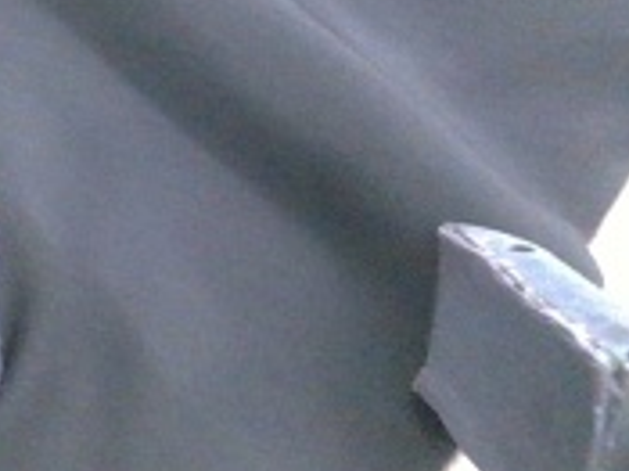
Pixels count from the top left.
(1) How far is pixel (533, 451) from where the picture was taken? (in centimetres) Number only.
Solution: 8.2
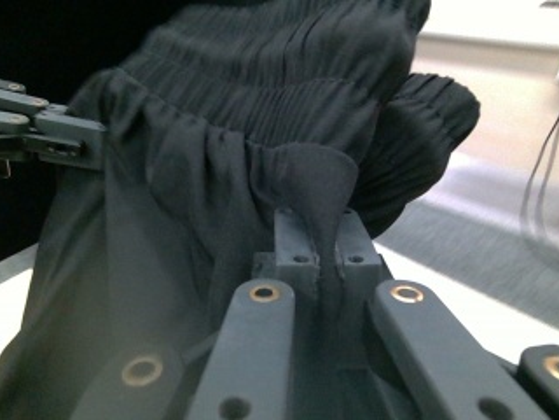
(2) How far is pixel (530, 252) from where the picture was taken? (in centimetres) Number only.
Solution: 136.8
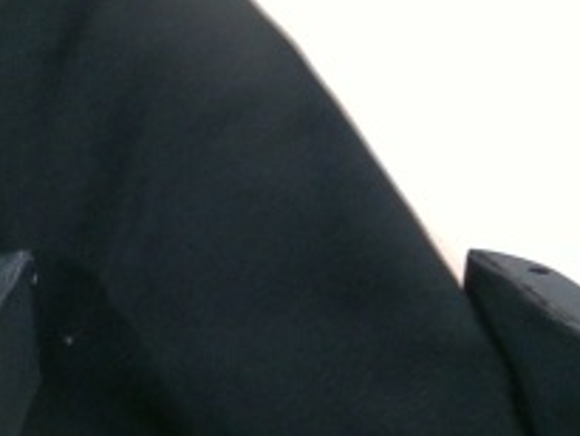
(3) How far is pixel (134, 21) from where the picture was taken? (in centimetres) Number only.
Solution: 13.4
